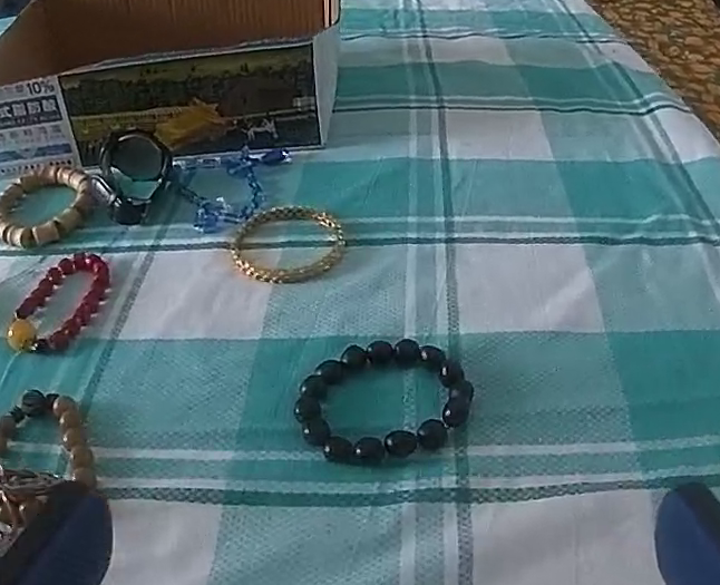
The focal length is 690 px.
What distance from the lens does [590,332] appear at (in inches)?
13.08

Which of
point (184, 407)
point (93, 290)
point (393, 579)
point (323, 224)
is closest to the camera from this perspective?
point (393, 579)

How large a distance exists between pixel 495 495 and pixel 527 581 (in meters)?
0.041

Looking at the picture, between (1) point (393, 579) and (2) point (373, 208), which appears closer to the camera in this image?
(1) point (393, 579)

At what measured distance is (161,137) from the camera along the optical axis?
47.0 cm

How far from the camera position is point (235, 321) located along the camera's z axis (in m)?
0.351

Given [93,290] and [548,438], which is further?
[93,290]

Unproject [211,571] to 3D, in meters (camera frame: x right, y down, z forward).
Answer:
(-0.057, 0.106, 0.243)

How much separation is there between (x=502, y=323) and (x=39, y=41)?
50.9cm

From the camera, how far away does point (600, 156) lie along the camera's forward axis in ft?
1.525

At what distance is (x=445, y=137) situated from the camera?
48.9 cm

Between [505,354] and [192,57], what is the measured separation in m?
0.282

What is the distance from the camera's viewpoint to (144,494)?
0.271m

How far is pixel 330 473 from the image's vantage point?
278 millimetres

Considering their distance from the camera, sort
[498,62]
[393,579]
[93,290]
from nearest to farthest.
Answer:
1. [393,579]
2. [93,290]
3. [498,62]

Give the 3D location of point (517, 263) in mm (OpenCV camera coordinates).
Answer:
(88, -16, 377)

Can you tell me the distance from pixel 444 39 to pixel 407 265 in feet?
1.185

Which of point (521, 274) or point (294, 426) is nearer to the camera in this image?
point (294, 426)

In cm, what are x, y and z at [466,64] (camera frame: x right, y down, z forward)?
(9.6, -20.9, 59.7)

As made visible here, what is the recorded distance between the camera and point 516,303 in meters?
0.353

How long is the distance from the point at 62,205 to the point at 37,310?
0.370 feet

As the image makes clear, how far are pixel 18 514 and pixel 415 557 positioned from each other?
0.166m

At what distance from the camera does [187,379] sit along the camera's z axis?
32.1cm
